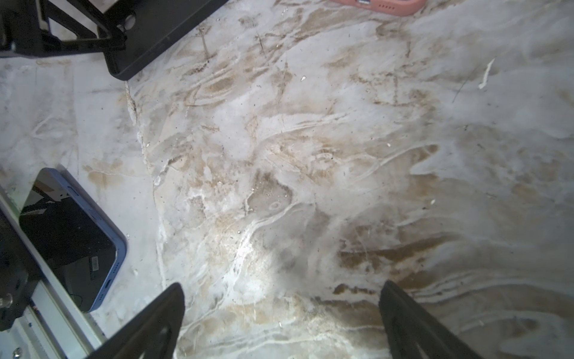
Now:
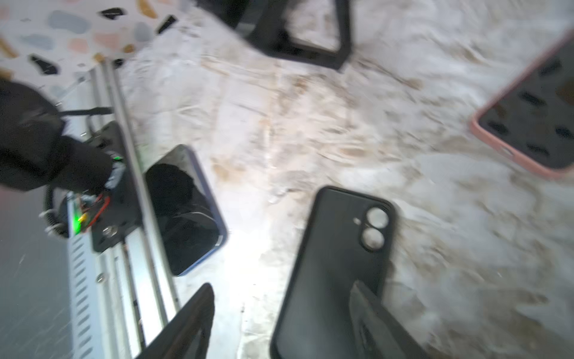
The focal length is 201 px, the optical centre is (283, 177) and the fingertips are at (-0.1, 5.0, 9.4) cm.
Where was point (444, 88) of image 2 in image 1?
out of view
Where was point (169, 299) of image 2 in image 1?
[94, 338]
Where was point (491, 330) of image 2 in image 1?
[393, 206]
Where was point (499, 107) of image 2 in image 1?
out of view
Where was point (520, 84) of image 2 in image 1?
out of view
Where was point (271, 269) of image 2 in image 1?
[178, 255]
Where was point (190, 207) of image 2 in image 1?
[77, 232]
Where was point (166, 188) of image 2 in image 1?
[46, 224]
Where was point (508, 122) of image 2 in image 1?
out of view
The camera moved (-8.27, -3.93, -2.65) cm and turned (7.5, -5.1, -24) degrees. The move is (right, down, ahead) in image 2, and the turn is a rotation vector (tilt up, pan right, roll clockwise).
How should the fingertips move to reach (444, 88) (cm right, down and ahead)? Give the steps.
In image 1: out of view, so can't triangulate
Estimated depth ≈ 20.9 cm
Right of the camera ≈ 16.8 cm
Down from the camera ≈ -8.7 cm
Offset = (right, down, depth) - fingertips = (16.8, -8.7, 20.9) - (-0.1, 5.0, 9.4) = (16.9, -13.7, 11.5) cm
If I closed now, would that point be between the fingertips? no
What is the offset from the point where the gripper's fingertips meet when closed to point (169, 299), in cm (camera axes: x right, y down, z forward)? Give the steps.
In image 1: (94, 338)
Lens distortion: small
Corrected for the turn = (94, 338) rotated by (-7.5, 5.1, 24) degrees = (58, 276)
Disparity in x = 58 - 169 = -111 px
Pixels from centre = 58 - 283 = -225 px
Depth = (focal length * move right - pixels from centre * move ahead) / disparity = (201 * (-8.27) - (-225) * (-2.65)) / (-111) = (-1662.27 - 596.25) / (-111) = -2258.52 / (-111) = 20.3 cm
Right of the camera ≈ -11.5 cm
Down from the camera ≈ 11.5 cm
Offset = (right, down, depth) - fingertips = (-11.5, 11.5, 20.3) - (-0.1, 5.0, 9.4) = (-11.4, 6.5, 10.9) cm
If I closed now, would that point be between the fingertips? no
